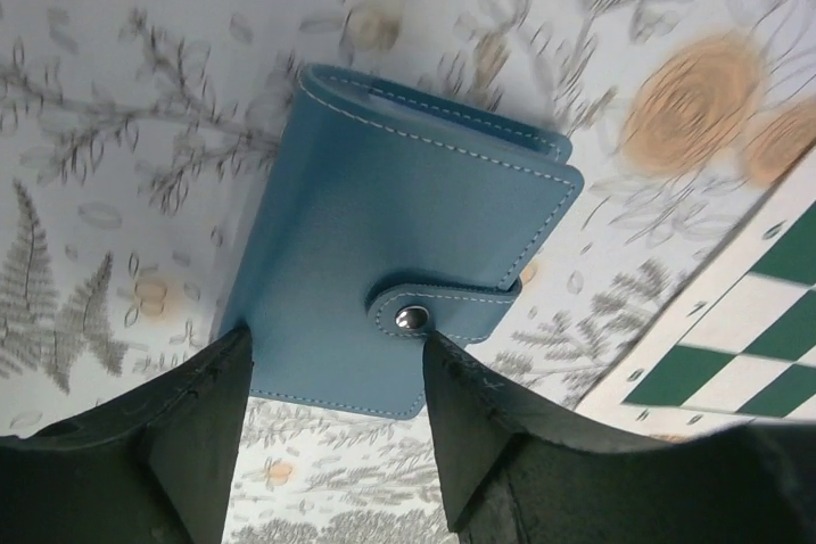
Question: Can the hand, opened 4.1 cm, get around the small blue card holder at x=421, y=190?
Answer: no

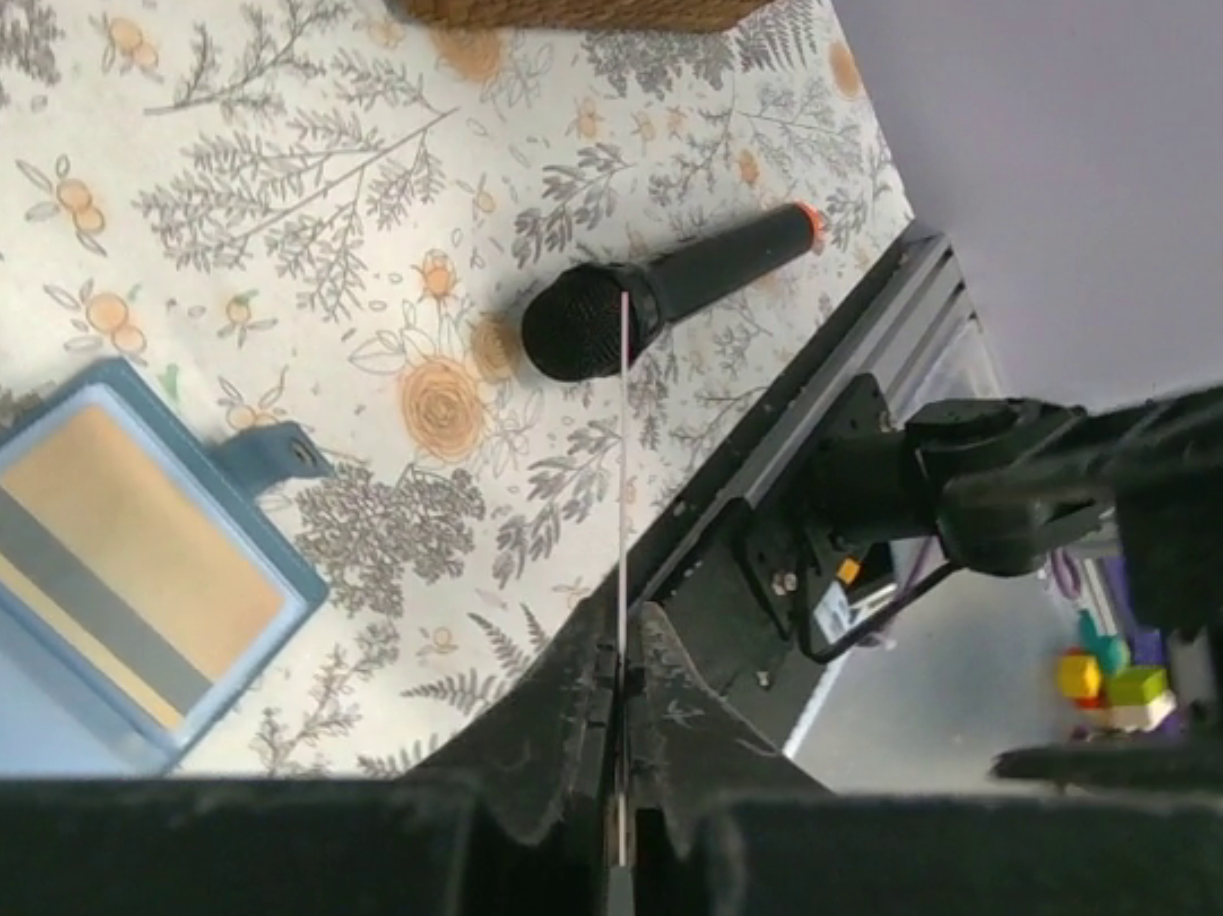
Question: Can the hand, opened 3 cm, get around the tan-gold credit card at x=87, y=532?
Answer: no

